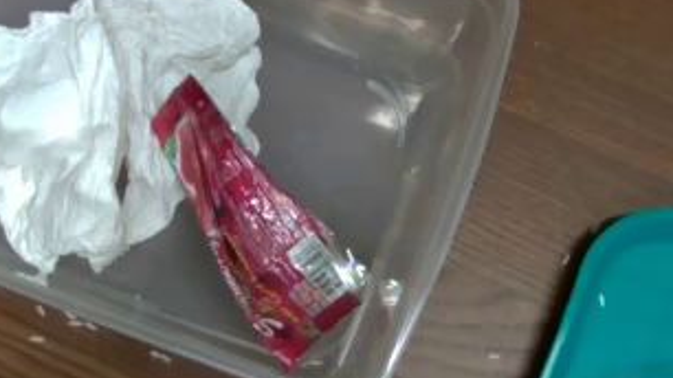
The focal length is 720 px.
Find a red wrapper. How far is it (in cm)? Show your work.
Position in the image: (295, 282)
Endpoints: (159, 115), (329, 328)
Size in pixels = sqrt((329 - 159)^2 + (328 - 115)^2) = 273 px
Actual size ≈ 13.0 cm
Depth = focal length * actual size / size in pixels = 720 * 13.0 / 273 = 34.3 cm
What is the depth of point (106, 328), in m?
0.361
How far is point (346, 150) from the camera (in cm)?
37.5
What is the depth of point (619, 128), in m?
0.381
